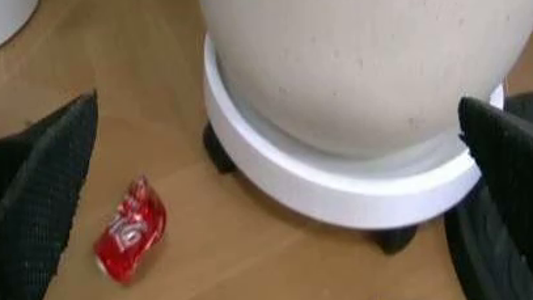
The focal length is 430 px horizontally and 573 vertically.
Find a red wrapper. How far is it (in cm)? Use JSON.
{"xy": [134, 231], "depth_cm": 48.9}
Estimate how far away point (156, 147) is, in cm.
63.3
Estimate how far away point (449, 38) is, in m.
0.354
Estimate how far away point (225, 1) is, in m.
0.441
